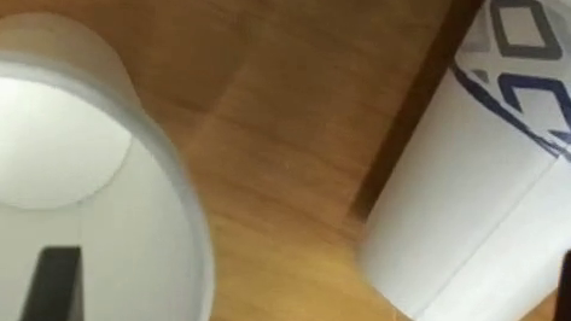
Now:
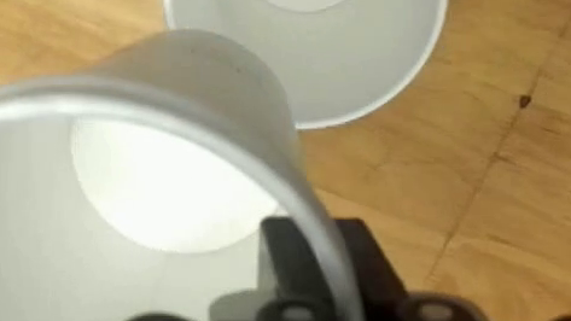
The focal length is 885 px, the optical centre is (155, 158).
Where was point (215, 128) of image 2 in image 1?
moved
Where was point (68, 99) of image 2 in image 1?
moved
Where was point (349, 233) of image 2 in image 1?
on the gripper
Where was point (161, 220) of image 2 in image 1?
out of view
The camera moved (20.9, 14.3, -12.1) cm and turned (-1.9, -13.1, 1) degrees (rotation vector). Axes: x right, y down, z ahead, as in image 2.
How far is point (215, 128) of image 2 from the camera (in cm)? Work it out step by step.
Match in image 1: it moved, so can't triangulate
Depth by eye ≈ 13.2 cm
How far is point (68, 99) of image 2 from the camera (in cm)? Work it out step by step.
Match in image 1: it moved, so can't triangulate
Depth by eye ≈ 13.4 cm
